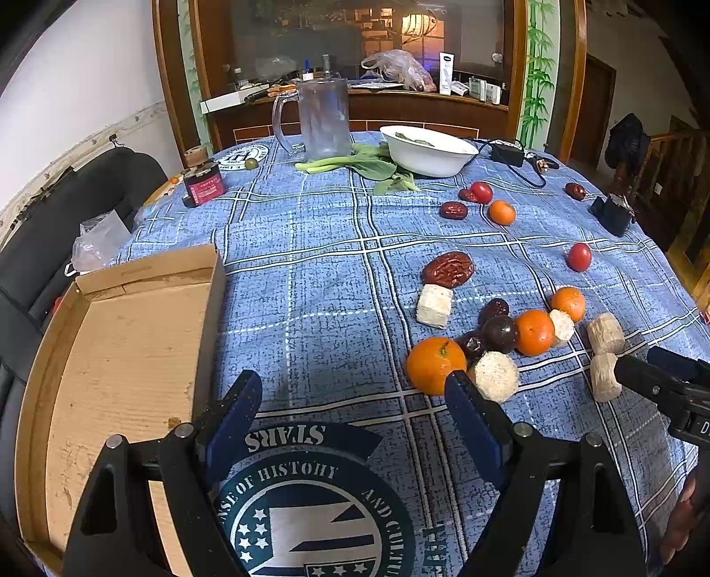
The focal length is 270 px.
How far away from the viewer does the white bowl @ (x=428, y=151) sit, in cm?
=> 31.3 cm.
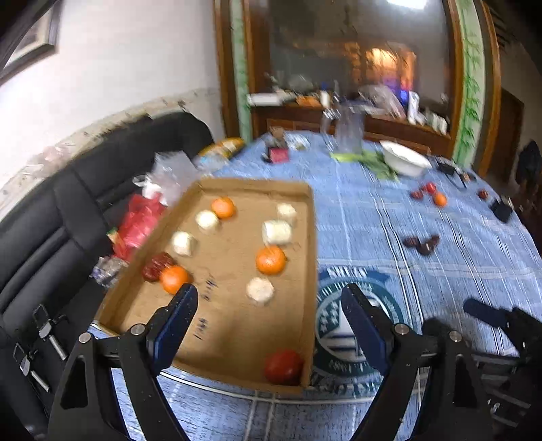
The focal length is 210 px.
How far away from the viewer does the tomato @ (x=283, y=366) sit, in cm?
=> 13.7 cm.
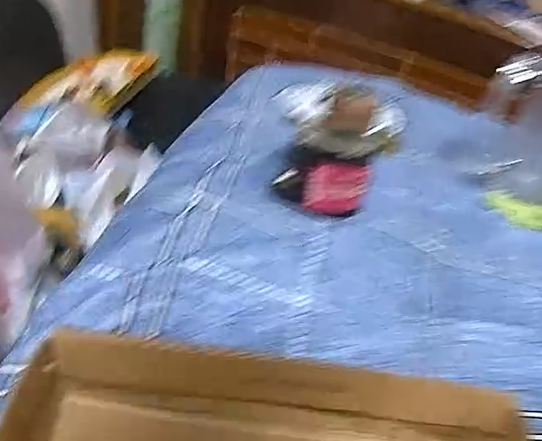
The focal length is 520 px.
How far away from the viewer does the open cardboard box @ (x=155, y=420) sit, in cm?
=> 19.9 cm.
